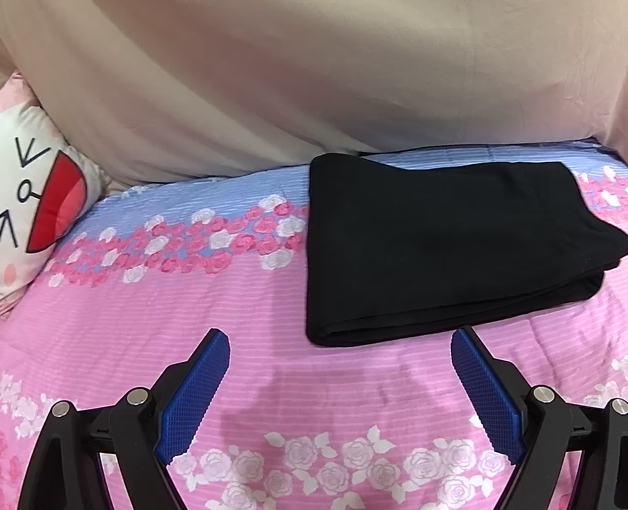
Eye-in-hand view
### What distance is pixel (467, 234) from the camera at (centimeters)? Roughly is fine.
~24 centimeters.

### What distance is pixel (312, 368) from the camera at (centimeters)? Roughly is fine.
~22 centimeters.

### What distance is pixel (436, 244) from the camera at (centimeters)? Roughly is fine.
~23 centimeters.

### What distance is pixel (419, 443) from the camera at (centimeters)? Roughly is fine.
~17 centimeters.

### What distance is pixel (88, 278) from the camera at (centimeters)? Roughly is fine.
~35 centimeters.

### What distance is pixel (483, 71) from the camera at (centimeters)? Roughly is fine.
~26 centimeters.

